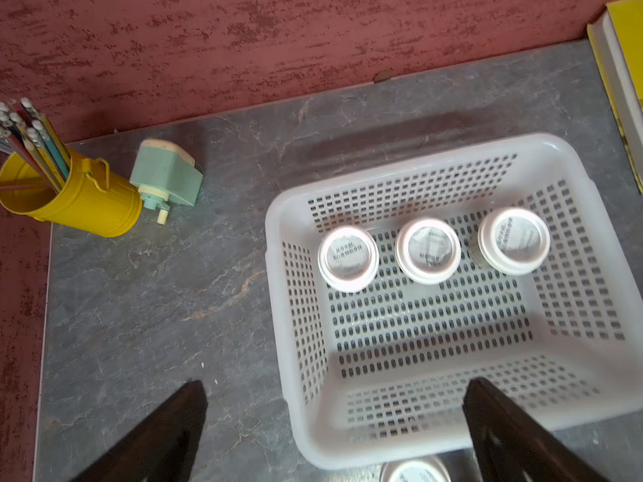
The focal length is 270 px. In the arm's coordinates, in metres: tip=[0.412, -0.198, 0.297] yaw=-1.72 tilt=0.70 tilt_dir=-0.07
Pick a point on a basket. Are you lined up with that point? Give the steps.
Basket: pixel (382, 352)
Where the gripper would land if lowered vertically: (350, 328)
Error right in the image ≈ 0.044 m
Error up in the image ≈ -0.029 m
Image right, in the arm's axes = (cos(yaw), sin(yaw)) = (cos(-1.72), sin(-1.72)) = (-0.149, -0.989)
Image up, in the arm's axes = (-sin(yaw), cos(yaw)) = (0.989, -0.149)
Move = error right * image right + error up * image up = 0.044 * (-0.149, -0.989) + (-0.029) * (0.989, -0.149) = (-0.035, -0.039) m
Target = tip + move = (0.412, -0.198) + (-0.035, -0.039) = (0.377, -0.237) m
Distance to move = sqrt((-0.035)^2 + (-0.039)^2) = 0.052 m
Lined up (within 0.02 m)? 0.052 >= 0.02, so no
